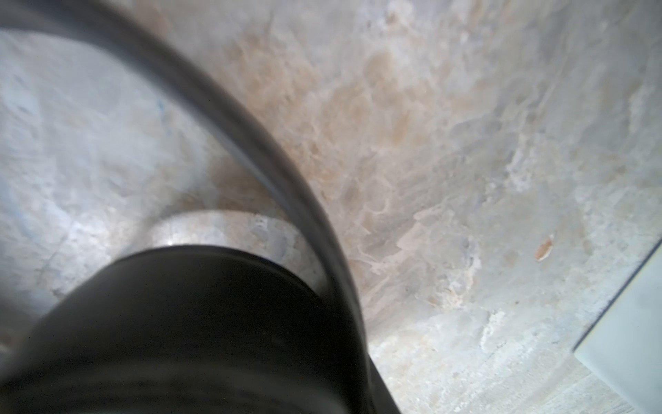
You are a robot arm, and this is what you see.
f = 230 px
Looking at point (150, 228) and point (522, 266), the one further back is point (522, 266).
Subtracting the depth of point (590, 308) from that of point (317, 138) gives -6 cm.
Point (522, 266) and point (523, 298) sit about 2 cm from each other.
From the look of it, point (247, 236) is 7 cm from the camera.
